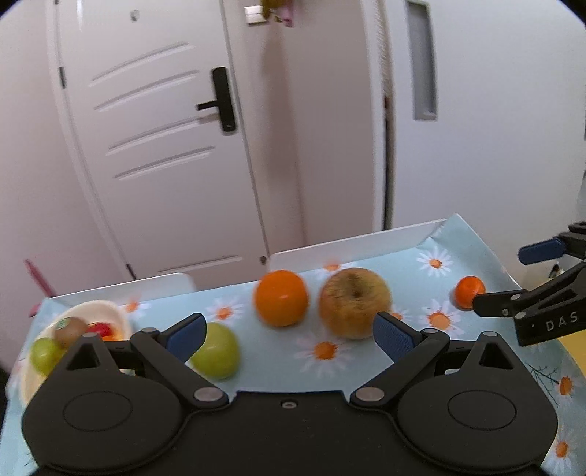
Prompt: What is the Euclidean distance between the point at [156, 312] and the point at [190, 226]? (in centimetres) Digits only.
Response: 98

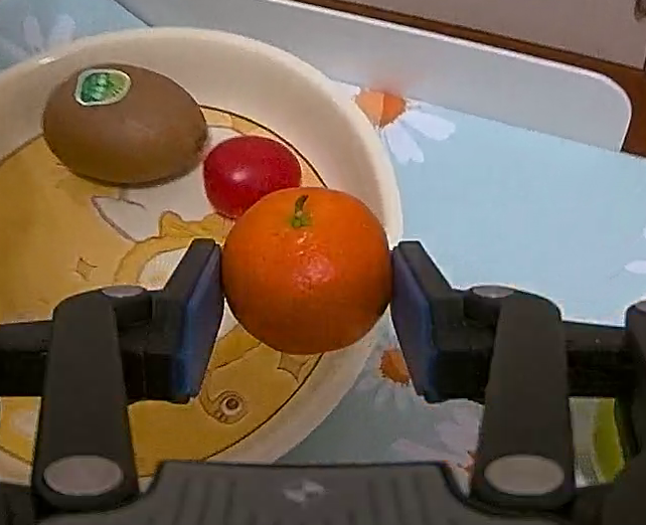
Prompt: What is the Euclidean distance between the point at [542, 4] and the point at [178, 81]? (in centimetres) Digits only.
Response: 114

